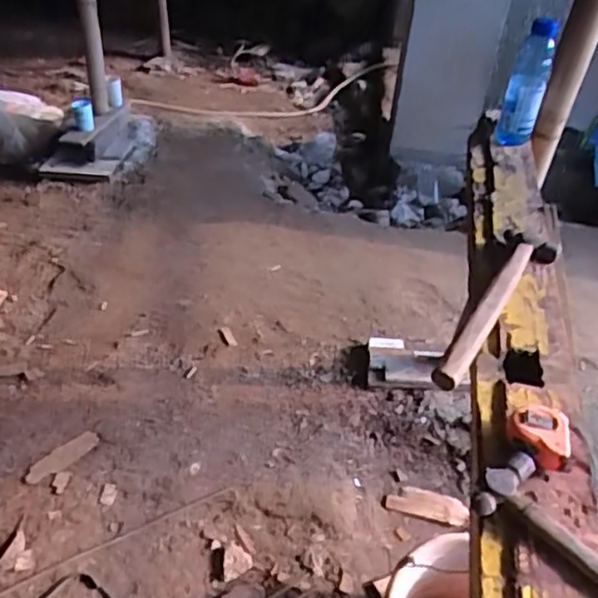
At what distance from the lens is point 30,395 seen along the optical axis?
1.918 meters

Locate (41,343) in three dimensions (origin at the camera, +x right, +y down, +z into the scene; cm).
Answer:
(-80.3, 14.0, 207.6)

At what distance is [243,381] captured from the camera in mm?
1868

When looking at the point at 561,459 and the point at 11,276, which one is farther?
the point at 11,276

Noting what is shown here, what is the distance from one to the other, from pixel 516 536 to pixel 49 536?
1199 millimetres

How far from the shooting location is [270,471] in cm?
159.0

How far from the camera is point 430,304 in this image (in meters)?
2.073

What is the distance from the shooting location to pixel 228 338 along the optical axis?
202.1 centimetres

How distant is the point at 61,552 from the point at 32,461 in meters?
0.324

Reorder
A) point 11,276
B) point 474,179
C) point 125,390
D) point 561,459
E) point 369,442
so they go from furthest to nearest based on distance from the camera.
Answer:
point 11,276, point 125,390, point 369,442, point 474,179, point 561,459

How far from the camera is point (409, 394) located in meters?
1.787

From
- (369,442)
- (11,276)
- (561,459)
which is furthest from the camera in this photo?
(11,276)

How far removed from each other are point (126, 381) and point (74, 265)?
860 millimetres

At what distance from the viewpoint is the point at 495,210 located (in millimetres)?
1040

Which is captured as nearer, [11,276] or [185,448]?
[185,448]

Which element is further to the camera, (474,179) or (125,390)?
(125,390)

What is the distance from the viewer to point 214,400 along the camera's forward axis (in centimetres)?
181.8

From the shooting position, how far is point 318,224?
100.32 inches

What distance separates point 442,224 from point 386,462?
51.77 inches

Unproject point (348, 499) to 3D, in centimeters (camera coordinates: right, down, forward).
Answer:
(11.6, 46.7, 155.4)

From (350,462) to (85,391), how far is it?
2.531 ft

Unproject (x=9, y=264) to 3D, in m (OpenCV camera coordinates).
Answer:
(-1.139, -0.138, 2.618)

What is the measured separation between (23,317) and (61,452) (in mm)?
766
